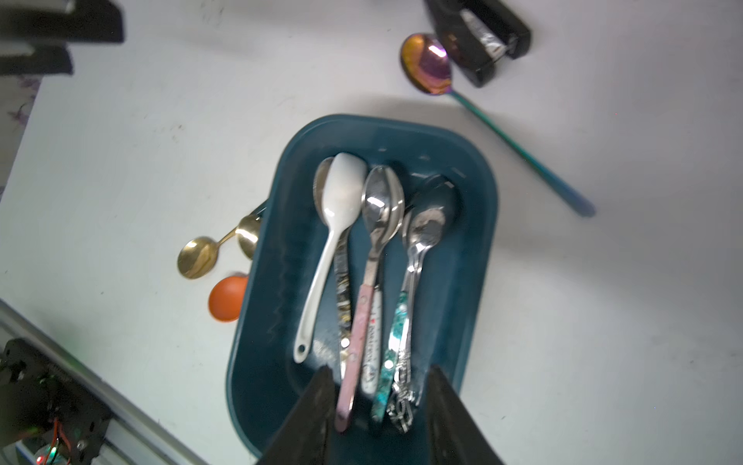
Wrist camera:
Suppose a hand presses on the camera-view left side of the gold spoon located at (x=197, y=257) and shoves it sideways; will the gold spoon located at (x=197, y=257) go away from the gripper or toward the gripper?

toward the gripper

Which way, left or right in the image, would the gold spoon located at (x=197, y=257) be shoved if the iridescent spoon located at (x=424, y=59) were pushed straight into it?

left

